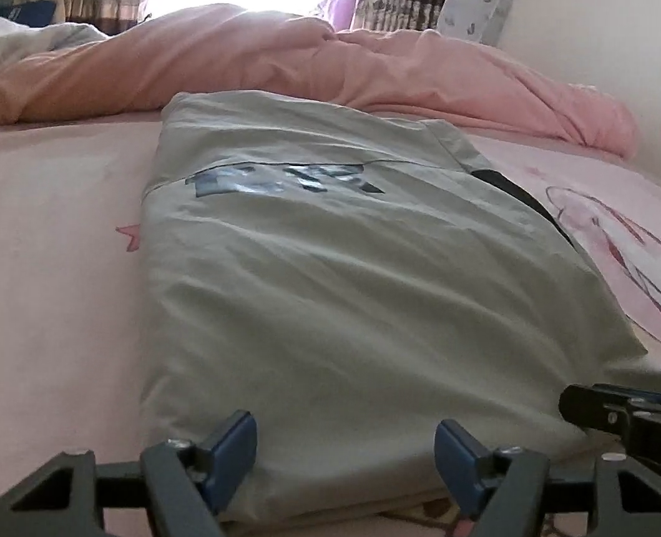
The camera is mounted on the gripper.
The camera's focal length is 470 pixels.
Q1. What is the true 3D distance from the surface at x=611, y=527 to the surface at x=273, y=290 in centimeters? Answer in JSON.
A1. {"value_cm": 15.8}

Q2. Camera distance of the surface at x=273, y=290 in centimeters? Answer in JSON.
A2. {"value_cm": 19.4}

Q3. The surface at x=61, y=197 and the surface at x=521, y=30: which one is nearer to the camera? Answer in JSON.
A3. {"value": "surface at x=61, y=197"}

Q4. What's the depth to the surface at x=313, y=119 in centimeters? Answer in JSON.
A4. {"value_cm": 40.3}

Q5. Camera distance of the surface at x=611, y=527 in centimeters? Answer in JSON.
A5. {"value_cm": 5.7}

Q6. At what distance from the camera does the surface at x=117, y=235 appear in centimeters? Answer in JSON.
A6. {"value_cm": 31.0}

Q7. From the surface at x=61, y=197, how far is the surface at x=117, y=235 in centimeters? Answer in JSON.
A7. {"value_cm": 10.4}

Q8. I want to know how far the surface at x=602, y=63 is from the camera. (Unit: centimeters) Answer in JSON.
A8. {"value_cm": 161.5}

